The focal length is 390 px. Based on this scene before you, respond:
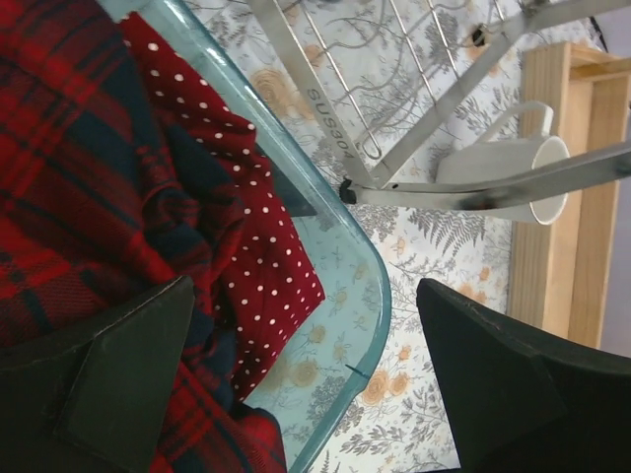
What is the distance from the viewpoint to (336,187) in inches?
14.23

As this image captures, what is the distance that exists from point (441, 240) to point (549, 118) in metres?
0.168

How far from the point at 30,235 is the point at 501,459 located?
0.162 meters

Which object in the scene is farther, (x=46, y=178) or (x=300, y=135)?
(x=300, y=135)

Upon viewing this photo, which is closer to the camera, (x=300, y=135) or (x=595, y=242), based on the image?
(x=300, y=135)

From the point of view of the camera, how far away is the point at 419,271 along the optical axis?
0.447 m

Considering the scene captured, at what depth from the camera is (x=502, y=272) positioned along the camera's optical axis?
1.822 feet

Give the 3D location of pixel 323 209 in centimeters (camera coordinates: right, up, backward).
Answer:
(1.1, 2.0, -25.6)

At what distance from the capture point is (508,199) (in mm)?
250

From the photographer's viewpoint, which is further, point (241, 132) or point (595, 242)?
point (595, 242)

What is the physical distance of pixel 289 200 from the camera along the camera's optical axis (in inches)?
9.99

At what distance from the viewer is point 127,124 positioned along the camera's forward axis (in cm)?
15.7

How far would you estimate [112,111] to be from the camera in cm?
15.2

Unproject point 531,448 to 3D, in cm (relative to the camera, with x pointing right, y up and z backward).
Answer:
(4.4, -4.1, -7.6)

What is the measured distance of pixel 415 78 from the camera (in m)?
0.399

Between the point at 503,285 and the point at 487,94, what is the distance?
0.885 feet

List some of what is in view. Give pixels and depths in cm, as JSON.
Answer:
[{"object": "skirt", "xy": [258, 247], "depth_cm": 22.7}, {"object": "plaid shirt", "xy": [69, 177], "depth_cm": 14.1}]
